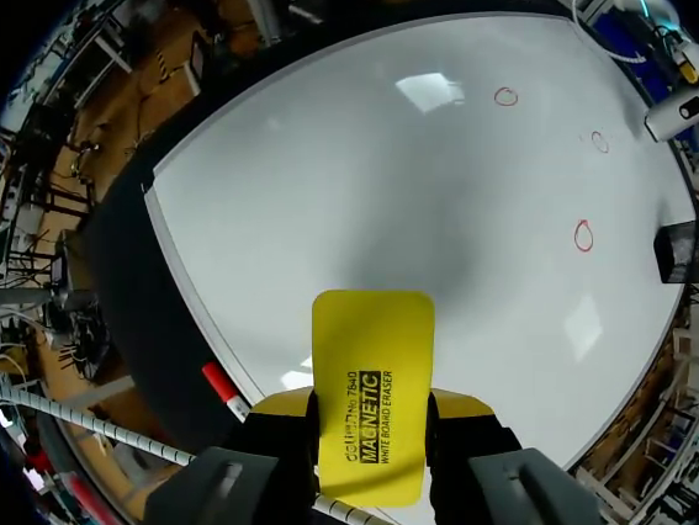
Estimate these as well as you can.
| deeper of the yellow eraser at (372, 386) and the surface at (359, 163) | The surface at (359, 163) |
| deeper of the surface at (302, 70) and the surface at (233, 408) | The surface at (302, 70) |
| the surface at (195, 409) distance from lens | 19.6 cm |
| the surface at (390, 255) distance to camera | 19.4 cm |
